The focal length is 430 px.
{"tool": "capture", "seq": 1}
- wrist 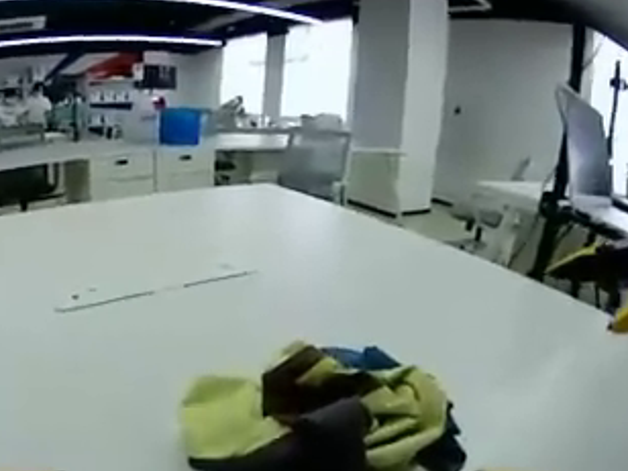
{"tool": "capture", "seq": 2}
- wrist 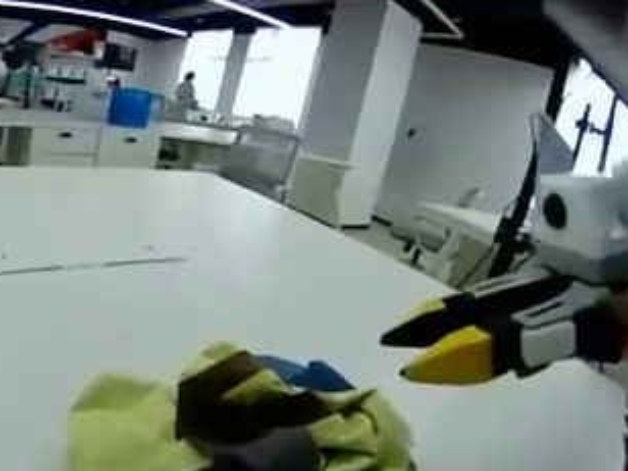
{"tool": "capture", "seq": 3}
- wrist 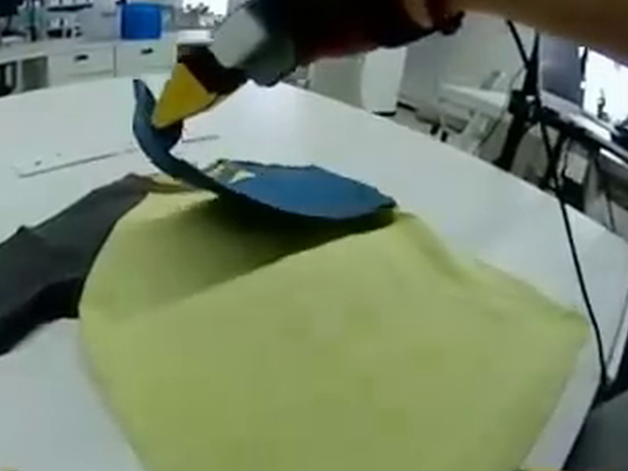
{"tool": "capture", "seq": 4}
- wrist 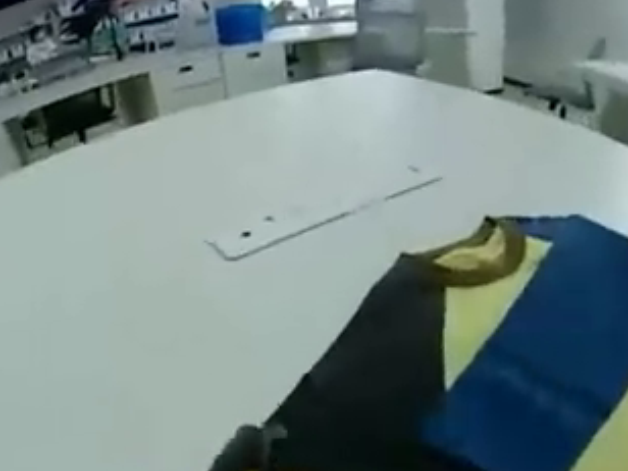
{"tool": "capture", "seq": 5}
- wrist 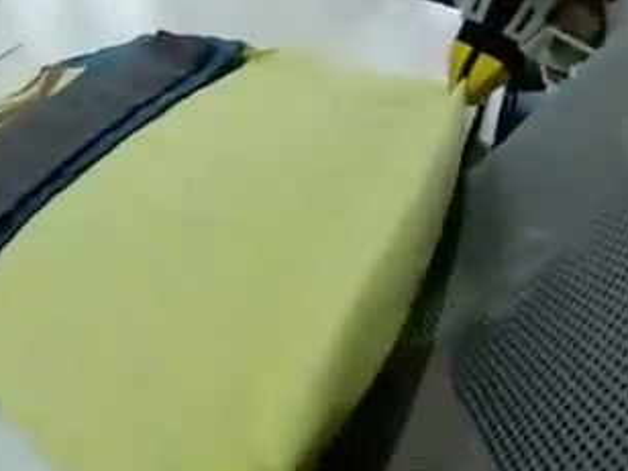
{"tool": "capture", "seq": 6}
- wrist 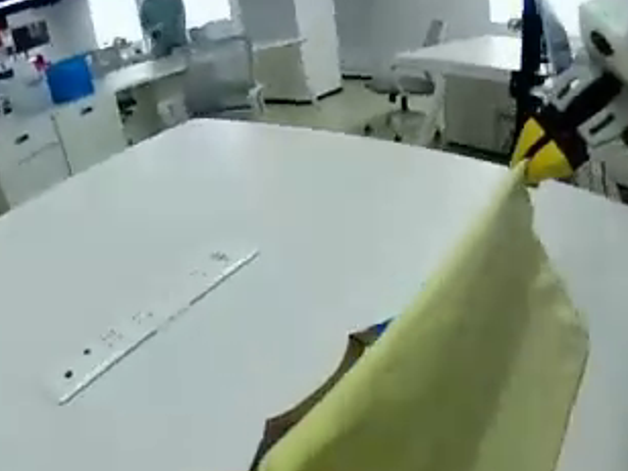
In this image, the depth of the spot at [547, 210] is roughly 23.5 in.
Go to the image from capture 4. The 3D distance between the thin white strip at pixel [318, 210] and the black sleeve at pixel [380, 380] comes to 8.9 in.
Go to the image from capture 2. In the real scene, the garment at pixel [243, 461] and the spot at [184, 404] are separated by 3.0 in, point to point.
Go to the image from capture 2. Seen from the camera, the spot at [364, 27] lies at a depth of 170.9 in.
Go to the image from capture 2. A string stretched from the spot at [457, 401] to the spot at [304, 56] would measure 228.7 in.
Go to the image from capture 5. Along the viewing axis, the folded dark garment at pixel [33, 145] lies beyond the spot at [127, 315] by 3.7 in.
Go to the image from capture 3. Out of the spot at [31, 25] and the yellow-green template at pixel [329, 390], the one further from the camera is the spot at [31, 25].
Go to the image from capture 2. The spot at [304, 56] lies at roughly 219.0 in from the camera.
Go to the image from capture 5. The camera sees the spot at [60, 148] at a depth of 10.3 in.
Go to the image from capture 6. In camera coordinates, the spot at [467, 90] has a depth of 108.8 in.
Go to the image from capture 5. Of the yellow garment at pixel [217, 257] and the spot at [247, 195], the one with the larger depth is the spot at [247, 195].
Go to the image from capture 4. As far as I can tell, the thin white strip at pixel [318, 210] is 17.4 in from the camera.
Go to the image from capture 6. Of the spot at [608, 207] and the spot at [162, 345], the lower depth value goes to the spot at [162, 345].
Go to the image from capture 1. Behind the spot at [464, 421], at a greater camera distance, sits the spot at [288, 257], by 14.5 in.
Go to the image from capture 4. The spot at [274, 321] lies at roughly 12.0 in from the camera.
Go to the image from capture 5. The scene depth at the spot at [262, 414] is 5.3 in.
